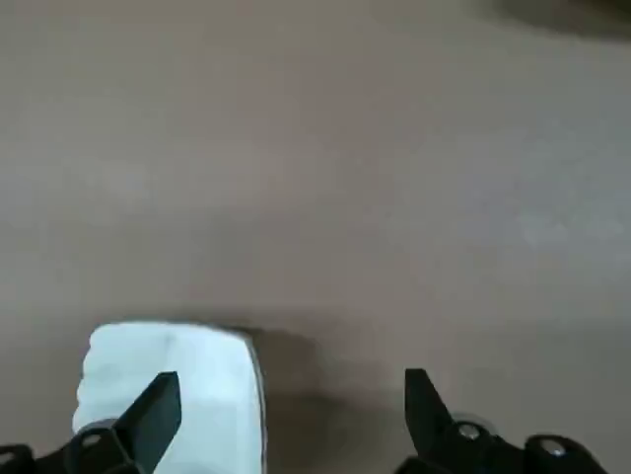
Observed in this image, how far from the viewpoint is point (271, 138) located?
214 millimetres

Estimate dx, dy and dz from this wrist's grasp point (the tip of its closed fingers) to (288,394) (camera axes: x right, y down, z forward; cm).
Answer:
(-0.6, 2.6, 4.1)

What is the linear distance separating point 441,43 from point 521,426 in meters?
0.20

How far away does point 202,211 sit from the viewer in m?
0.22

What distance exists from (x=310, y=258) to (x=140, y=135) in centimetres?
12.7

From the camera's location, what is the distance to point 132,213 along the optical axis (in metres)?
0.22

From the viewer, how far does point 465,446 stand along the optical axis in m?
0.09

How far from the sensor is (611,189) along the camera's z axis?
18.4 centimetres

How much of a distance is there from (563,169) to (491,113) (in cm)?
4.5

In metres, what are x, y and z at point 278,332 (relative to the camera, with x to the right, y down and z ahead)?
(-0.020, 0.049, 0.201)

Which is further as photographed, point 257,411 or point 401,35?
point 401,35

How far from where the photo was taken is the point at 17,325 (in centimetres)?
22.6

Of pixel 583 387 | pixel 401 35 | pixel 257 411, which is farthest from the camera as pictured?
pixel 401 35

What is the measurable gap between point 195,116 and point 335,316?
141 mm

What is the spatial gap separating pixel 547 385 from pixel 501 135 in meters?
0.12

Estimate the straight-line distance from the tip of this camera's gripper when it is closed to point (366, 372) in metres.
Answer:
0.05

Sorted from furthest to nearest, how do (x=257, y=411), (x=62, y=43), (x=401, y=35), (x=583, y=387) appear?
1. (x=62, y=43)
2. (x=401, y=35)
3. (x=583, y=387)
4. (x=257, y=411)

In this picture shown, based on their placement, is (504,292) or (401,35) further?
(401,35)

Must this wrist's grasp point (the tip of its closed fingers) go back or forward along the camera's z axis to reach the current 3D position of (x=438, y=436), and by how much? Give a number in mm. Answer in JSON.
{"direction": "back", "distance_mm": 55}

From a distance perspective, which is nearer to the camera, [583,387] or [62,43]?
[583,387]

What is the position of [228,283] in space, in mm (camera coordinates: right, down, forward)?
(-48, 25, 208)

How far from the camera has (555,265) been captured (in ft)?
0.60

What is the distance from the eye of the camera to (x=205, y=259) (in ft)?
0.70

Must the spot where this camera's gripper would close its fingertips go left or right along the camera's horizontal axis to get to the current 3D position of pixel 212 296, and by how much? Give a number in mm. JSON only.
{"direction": "left", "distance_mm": 49}

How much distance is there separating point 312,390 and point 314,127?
14.0 cm

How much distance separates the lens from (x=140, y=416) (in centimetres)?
11.0

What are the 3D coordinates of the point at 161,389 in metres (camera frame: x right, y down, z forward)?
(-0.051, 0.050, 0.125)
